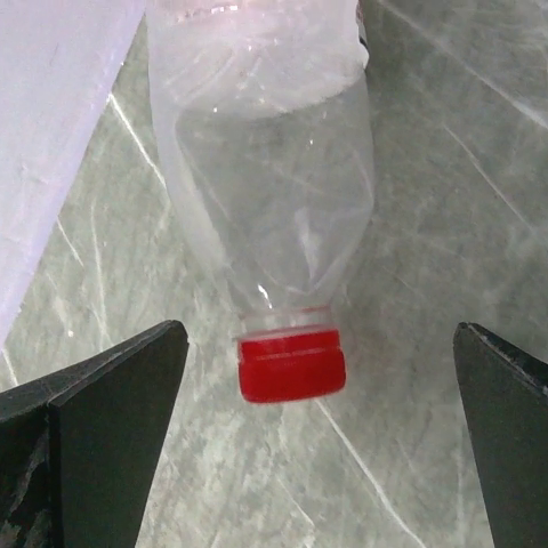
Question: To withdraw sideways from the bottle at (258, 91), should the gripper move to the left or to the right?
Answer: Right.

Question: Will the fingertips go beyond the bottle at (258, 91) if the gripper is pushed forward 3 in? Yes or no?
Answer: Yes.

Question: Given the location of the bottle at (258, 91), what camera-frame translation (left/right, up/down, forward/back) would bring the red cap at (292, 364) to it? In inches, please. A rough figure will do.
Answer: Left 0 in, up 3 in and forward 0 in.

